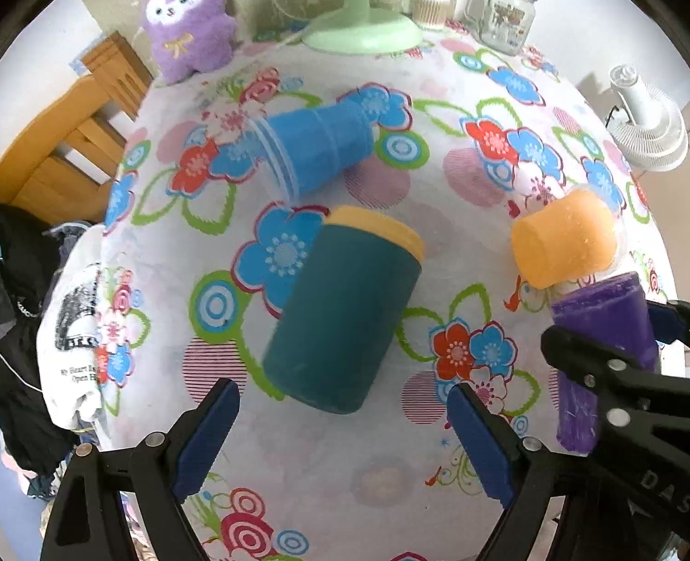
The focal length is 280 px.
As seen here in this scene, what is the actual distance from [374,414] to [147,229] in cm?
26.3

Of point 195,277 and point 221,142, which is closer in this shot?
point 195,277

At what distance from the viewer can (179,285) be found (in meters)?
0.208

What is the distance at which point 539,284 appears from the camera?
0.169 meters

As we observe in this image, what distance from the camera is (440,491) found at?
0.155 meters

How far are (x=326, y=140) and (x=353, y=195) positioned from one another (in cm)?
5.6

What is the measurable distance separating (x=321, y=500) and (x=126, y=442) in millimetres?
192

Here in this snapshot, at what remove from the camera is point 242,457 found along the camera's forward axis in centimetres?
16.9

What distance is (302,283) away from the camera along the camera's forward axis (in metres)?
0.152

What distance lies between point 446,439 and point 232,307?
185mm

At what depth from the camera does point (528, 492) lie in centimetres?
4.4

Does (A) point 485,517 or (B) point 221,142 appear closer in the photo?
(A) point 485,517

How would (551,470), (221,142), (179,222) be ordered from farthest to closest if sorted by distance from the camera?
(221,142) > (179,222) > (551,470)

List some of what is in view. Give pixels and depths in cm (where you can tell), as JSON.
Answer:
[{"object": "blue cup", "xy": [316, 145], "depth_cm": 17.0}, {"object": "purple plush toy", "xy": [187, 30]}, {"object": "wooden chair", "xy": [64, 136]}, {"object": "glass jar", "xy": [506, 18]}, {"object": "white fan", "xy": [649, 121]}, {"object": "floral tablecloth", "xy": [384, 465], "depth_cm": 16.4}]

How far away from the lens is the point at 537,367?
6.88 inches

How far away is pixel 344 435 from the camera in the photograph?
172 mm

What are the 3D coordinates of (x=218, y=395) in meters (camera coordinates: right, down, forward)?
(-0.048, 0.043, 0.093)

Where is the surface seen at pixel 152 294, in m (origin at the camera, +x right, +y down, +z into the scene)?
(-0.170, 0.009, 0.207)
